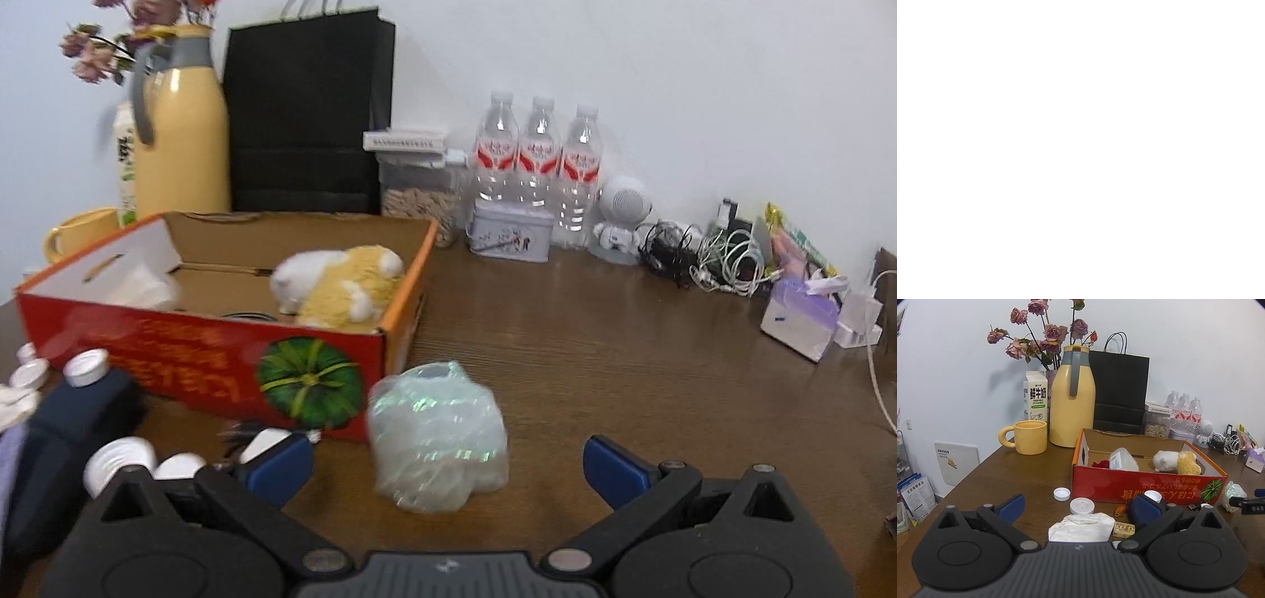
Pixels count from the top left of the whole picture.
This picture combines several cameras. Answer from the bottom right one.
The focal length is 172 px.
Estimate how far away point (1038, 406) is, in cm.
56.5
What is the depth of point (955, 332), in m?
0.589
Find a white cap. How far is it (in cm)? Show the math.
Position in the image: (1082, 506)
Endpoints: (1069, 506), (1094, 506)
Size in pixels = 1094 − 1069 = 25 px
Real size ≈ 4.0 cm
Distance from the camera = focal length × real size / size in pixels = 172 × 4.0 / 25 = 27.5 cm
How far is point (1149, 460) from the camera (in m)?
0.465
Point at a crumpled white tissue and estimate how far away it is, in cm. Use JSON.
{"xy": [1083, 527], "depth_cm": 21.9}
